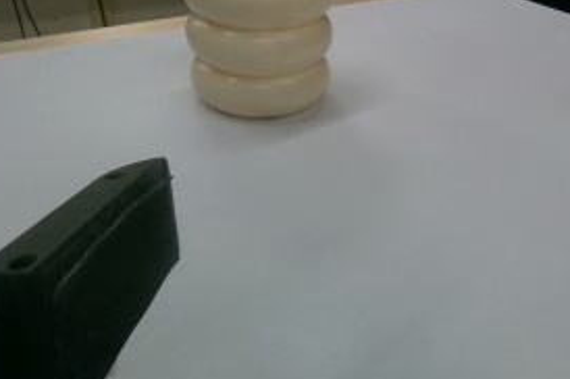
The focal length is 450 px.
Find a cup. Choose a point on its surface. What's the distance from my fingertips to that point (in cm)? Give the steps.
Where the fingertips would meet: pixel (384, 173), depth ≈ 11.4 cm
Cup: pixel (258, 23), depth ≈ 27.8 cm
Ahead = object depth - fingertip depth = 27.8 - 11.4 = 16.4 cm
Right of the fingertips ≈ -6.3 cm
Down from the fingertips ≈ -8.1 cm
Straight-line distance = √(ahead² + right² + down²) = √(16.4² + (-6.3)² + (-8.1)²) = 19.3 cm
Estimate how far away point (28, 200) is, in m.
0.235
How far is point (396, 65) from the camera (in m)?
0.419
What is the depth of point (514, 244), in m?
0.235
